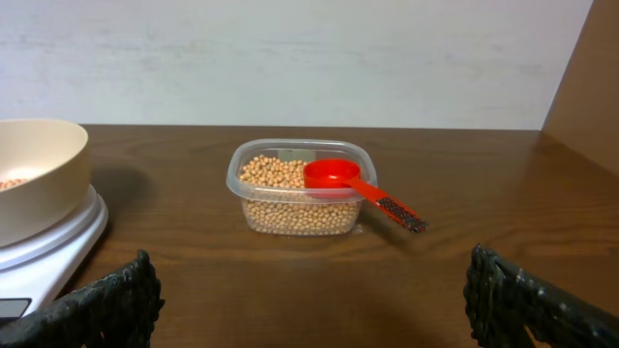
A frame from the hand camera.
**How far ahead, along the approach direction, is the bowl located at (44, 144) from the gripper fingers (cm)? Digits only.**
25.5

**Give me the range from the camera to the scale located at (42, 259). Measure in cm. Digits only.**
27.9

**Camera view: the bowl located at (44, 144) left or right of the gripper?**
left

**Left or right of the claw is the scale?**
left

